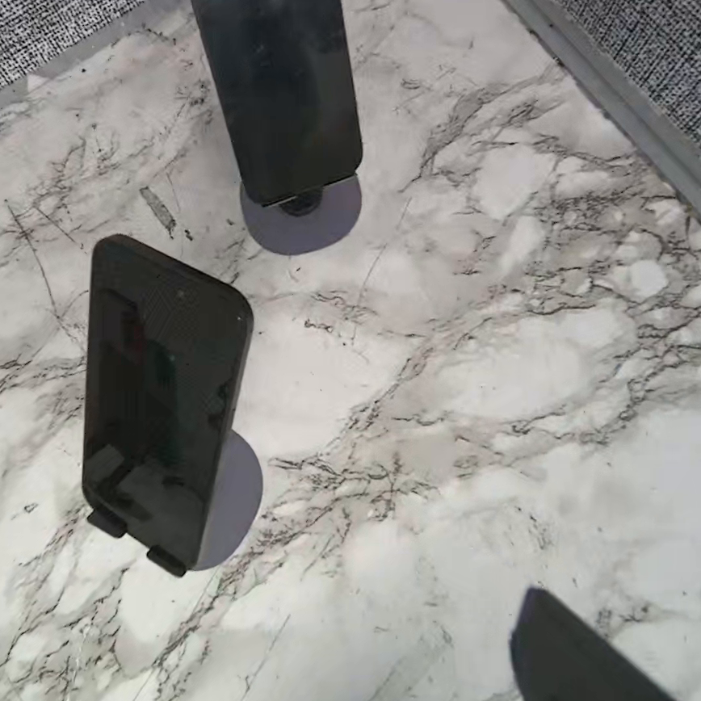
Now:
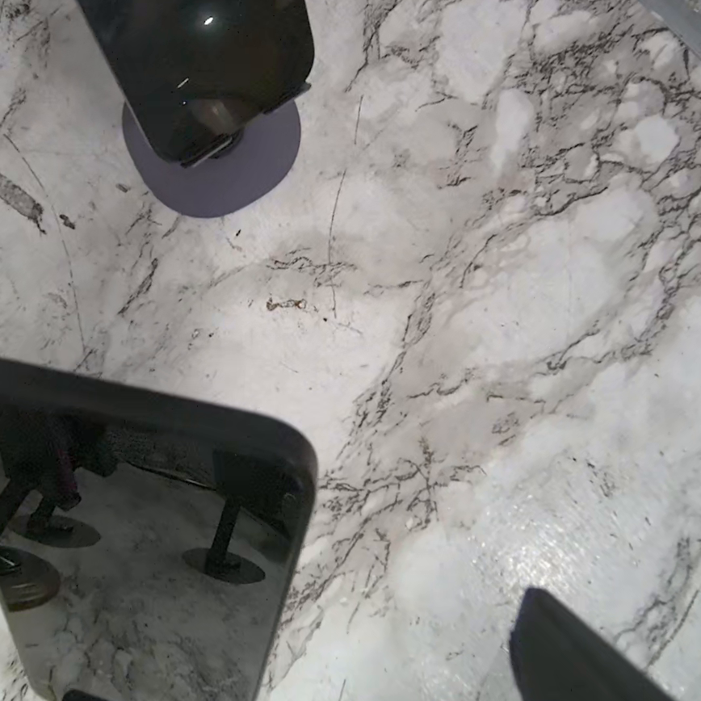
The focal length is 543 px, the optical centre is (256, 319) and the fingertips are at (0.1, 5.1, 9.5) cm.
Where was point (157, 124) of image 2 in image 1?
[251, 177]
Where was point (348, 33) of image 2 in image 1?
[412, 154]
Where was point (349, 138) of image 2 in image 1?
[394, 224]
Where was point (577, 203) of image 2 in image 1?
[566, 311]
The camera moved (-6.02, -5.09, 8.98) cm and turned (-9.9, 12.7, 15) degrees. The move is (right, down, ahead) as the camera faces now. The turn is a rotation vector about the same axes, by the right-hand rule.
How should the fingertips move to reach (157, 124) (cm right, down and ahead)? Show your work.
In image 1: (251, 177)
Lens distortion: small
Without the rotation = (251, 177) rotated by (9.9, -12.7, -15) degrees = (71, 88)
Parallax in x = 71 − 157 = -86 px
Pixels from centre = 71 − 256 = -185 px
Depth = (focal length × move right − pixels from centre × move ahead) / parallax = (543 × (-6.02) − (-185) × 8.98) / (-86) = (-3268.86 − (-1661.3)) / (-86) = -1607.56 / (-86) = 18.7 cm
Right of the camera ≈ -3.4 cm
Down from the camera ≈ -6.2 cm
From the fingertips = (right, down, depth) − fingertips = (-3.4, -6.2, 18.7) − (0.1, 5.1, 9.5) = (-3.5, -11.3, 9.2) cm
Between the fingers? no
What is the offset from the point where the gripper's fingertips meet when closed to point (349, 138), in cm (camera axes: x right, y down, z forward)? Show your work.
In image 1: (394, 224)
Lens distortion: small
Without the rotation = (394, 224) rotated by (9.9, -12.7, -15) degrees = (233, 110)
Parallax in x = 233 − 349 = -116 px
Pixels from centre = 233 − 256 = -23 px
Depth = (focal length × move right − pixels from centre × move ahead) / parallax = (543 × (-6.02) − (-23) × 8.98) / (-116) = (-3268.86 − (-206.54)) / (-116) = -3062.32 / (-116) = 26.4 cm
Right of the camera ≈ 4.5 cm
Down from the camera ≈ -8.2 cm
From the fingertips = (right, down, depth) − fingertips = (4.5, -8.2, 26.4) − (0.1, 5.1, 9.5) = (4.4, -13.3, 16.9) cm
Between the fingers? no
